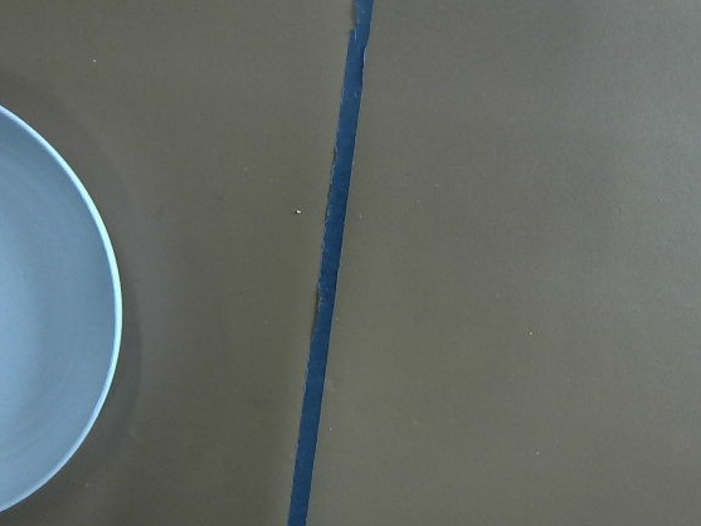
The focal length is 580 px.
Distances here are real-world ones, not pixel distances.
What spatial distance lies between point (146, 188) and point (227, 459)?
0.488 feet

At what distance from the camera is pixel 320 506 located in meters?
0.310

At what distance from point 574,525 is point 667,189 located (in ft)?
0.595

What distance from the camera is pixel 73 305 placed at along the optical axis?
30.1 cm

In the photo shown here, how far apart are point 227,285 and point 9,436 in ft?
0.445

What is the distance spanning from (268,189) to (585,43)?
0.575ft

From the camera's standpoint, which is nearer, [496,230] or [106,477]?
[496,230]

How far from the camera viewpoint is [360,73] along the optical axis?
294 millimetres

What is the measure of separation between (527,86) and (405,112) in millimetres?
62

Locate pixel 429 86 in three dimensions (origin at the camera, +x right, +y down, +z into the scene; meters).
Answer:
(0.040, -0.089, 0.292)

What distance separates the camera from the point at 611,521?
30.1 cm

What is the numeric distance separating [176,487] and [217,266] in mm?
121

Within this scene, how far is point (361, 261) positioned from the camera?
0.301 m

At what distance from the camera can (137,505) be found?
31.6 cm

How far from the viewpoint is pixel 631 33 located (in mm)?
284

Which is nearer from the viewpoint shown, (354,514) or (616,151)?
(616,151)

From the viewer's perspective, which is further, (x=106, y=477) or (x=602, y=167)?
(x=106, y=477)

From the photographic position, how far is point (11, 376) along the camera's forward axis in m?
0.307

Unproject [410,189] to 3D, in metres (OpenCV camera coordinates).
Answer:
(0.031, -0.038, 0.296)

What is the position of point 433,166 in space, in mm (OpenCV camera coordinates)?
(42, -49, 295)

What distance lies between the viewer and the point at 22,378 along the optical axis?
30.7 cm
